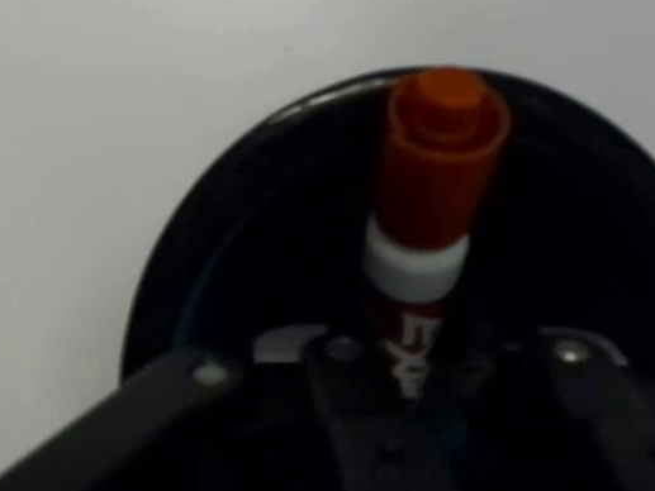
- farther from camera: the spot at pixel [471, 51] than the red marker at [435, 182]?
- Yes
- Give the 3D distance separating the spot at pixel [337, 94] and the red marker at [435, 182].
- About 2.5 centimeters apart.
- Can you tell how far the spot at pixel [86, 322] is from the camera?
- It's about 23.2 centimeters away.
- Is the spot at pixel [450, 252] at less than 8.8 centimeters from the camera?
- No
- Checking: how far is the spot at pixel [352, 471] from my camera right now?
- Its depth is about 9.7 centimeters.
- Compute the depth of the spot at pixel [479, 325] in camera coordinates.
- Its depth is about 14.4 centimeters.
